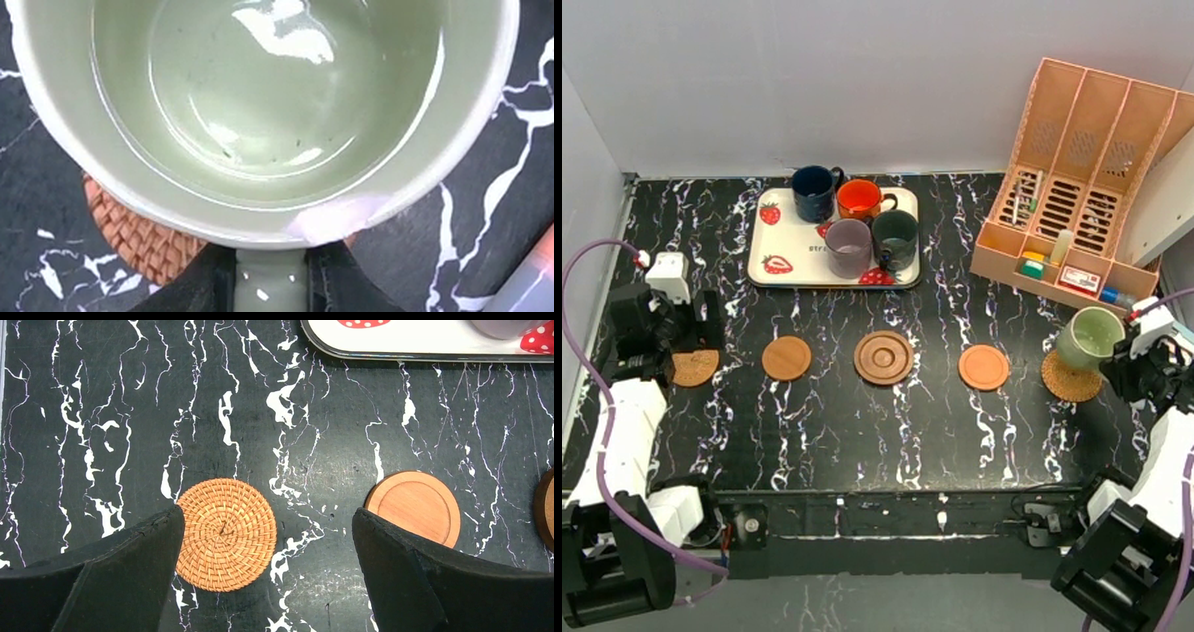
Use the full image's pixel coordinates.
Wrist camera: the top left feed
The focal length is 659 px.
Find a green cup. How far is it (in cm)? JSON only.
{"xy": [264, 22], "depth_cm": 15.0}
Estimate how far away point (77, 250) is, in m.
0.23
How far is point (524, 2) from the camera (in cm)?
25.7
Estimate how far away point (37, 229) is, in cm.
23.3
